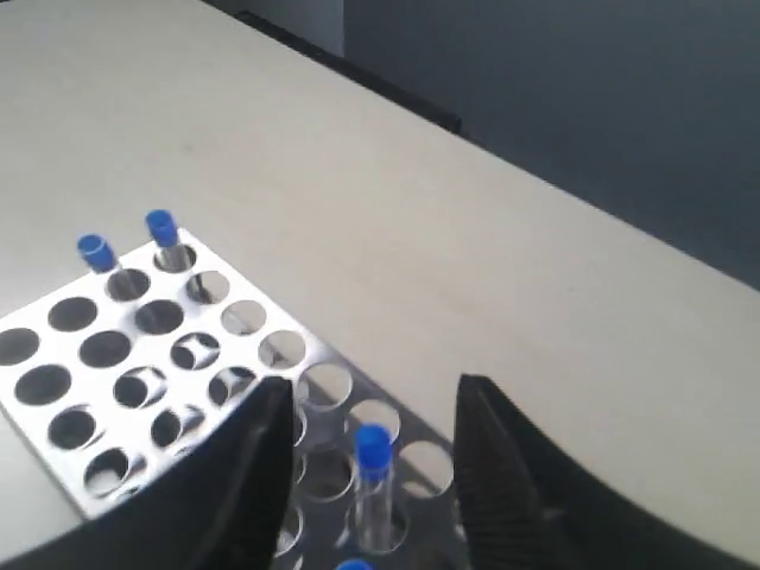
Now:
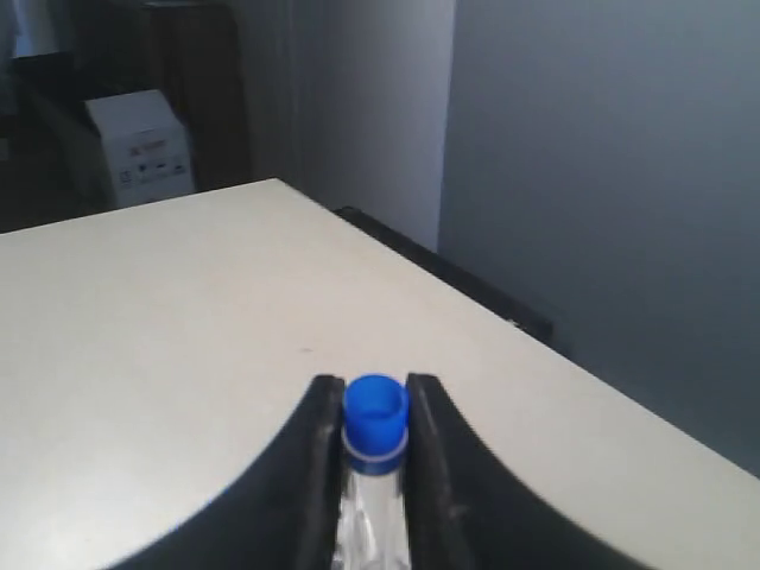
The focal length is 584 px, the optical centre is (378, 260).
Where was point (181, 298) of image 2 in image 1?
[41, 100]
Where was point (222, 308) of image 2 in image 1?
[91, 108]
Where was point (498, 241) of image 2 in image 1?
[405, 36]
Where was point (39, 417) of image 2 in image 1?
out of view
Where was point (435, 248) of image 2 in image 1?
[341, 54]
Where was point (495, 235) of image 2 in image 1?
[402, 29]
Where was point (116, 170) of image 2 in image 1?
out of view
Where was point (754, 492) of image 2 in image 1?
[631, 236]
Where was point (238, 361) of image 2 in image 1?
[114, 160]
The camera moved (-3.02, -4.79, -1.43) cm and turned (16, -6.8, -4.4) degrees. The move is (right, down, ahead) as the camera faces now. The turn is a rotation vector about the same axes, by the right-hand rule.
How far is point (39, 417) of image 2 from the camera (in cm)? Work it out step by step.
Match in image 1: out of view, so can't triangulate
Depth ~ 46.1 cm
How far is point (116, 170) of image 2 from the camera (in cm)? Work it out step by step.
Match in image 1: out of view, so can't triangulate
Depth ~ 148.4 cm
